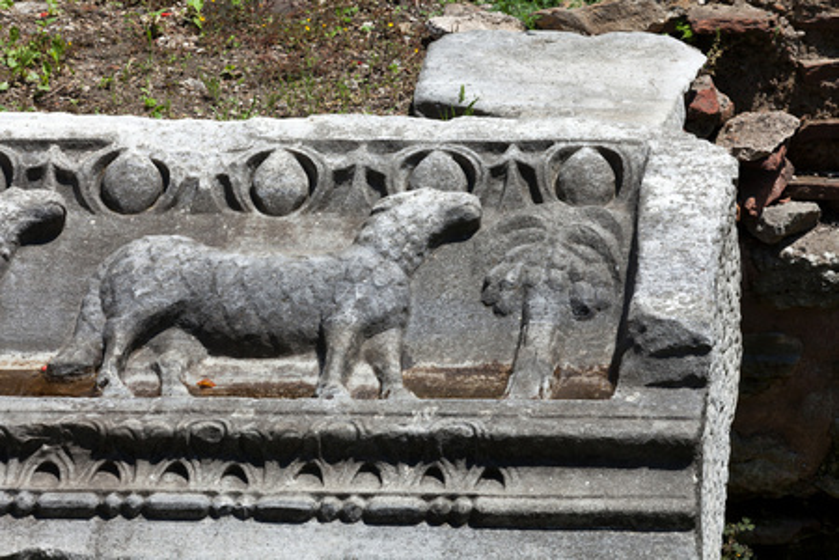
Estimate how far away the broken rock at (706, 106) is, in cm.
826.6
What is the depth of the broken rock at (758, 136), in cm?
824.2
